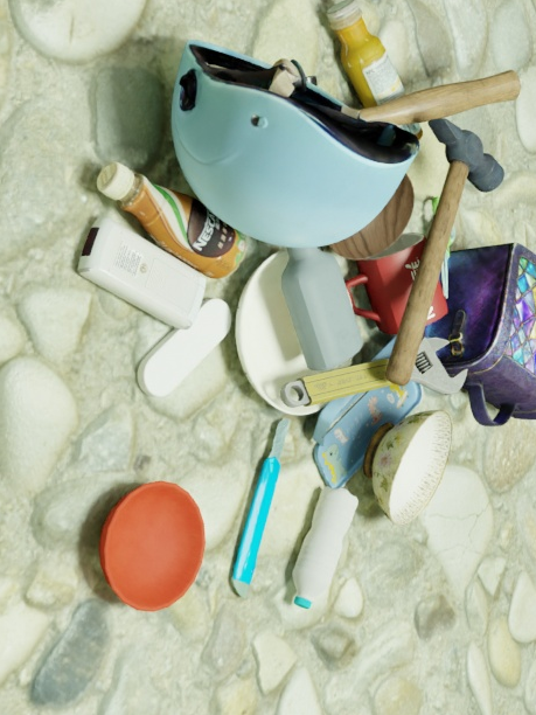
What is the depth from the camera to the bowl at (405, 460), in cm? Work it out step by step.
Opposite edges: (434, 410), (399, 524)
Actual size across the line of sight ≈ 14.1 cm
Size in pixels = √((434 - 399)² + (524 - 410)²) = 119 px
Focal length ≈ 1070 px
Depth = focal length · actual size / size in pixels = 1070 · 14.1 / 119 = 126.8 cm
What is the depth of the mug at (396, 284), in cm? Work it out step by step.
Opposite edges: (354, 311), (440, 273)
Actual size across the line of sight ≈ 11.1 cm
Size in pixels = √((440 - 354)² + (311 - 273)²) = 94 px
Depth = focal length · actual size / size in pixels = 1070 · 11.1 / 94 = 126.4 cm
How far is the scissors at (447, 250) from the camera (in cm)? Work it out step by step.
Opposite edges: (438, 198), (447, 297)
Actual size across the line of sight ≈ 12.6 cm
Size in pixels = √((447 - 438)² + (297 - 198)²) = 99 px
Depth = focal length · actual size / size in pixels = 1070 · 12.6 / 99 = 136.2 cm
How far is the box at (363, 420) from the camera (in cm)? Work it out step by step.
Opposite edges: (416, 383), (325, 485)
Actual size across the line of sight ≈ 16.3 cm
Size in pixels = √((416 - 325)² + (485 - 383)²) = 137 px
Depth = focal length · actual size / size in pixels = 1070 · 16.3 / 137 = 127.3 cm
